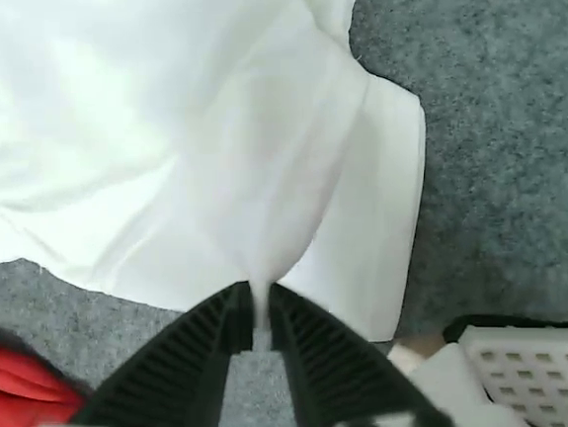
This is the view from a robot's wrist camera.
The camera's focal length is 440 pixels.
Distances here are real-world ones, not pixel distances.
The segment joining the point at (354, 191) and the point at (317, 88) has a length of 2 in.
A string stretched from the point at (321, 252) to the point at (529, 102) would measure 4 in.
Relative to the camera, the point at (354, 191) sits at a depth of 8 in.
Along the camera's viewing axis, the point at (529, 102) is 7 in out.
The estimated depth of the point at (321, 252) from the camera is 8 in.
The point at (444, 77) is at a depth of 7 in.
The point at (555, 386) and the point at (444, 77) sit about 5 in from each other.
